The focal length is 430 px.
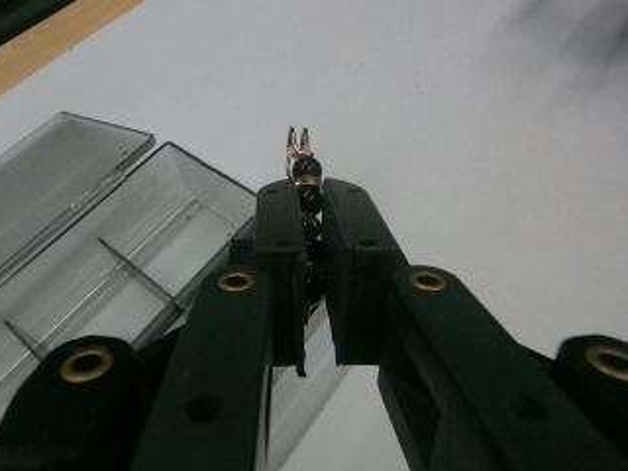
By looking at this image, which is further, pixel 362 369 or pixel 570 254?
pixel 570 254

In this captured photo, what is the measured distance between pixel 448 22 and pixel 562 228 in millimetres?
212

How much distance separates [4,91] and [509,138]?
0.408m

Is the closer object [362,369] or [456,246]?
[362,369]

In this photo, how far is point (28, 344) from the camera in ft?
0.669

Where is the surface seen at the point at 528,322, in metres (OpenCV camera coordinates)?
(0.108, 0.044, 0.224)

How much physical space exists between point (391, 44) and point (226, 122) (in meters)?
0.155

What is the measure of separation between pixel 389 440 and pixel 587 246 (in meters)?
0.155

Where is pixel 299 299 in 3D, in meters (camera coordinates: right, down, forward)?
(-0.003, 0.013, 0.085)

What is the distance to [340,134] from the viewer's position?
11.73 inches

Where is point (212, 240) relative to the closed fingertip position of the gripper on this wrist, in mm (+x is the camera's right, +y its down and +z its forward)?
(-61, 1, 137)

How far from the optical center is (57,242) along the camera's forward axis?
0.200 metres

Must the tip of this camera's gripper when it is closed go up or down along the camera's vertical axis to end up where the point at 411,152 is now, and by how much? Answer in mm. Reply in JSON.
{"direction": "up", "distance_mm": 57}

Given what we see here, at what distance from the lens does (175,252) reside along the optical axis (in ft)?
0.802

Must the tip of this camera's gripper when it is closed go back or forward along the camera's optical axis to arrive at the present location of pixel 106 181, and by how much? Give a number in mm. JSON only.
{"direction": "forward", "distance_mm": 103}

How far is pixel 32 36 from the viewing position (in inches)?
15.53

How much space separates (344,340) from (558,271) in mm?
195

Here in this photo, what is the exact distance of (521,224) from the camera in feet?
0.841

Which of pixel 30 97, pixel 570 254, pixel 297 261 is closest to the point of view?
pixel 297 261

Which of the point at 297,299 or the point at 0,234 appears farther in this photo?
the point at 0,234

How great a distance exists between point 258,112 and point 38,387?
28.0cm

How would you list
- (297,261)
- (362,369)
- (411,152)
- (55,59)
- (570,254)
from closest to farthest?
1. (297,261)
2. (362,369)
3. (570,254)
4. (411,152)
5. (55,59)

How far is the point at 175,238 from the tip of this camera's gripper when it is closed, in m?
0.161

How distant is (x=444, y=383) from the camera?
60 millimetres

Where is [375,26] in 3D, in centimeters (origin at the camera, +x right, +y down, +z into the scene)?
(5.2, -17.9, 36.8)

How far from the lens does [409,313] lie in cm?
7.2

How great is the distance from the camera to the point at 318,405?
0.659 ft
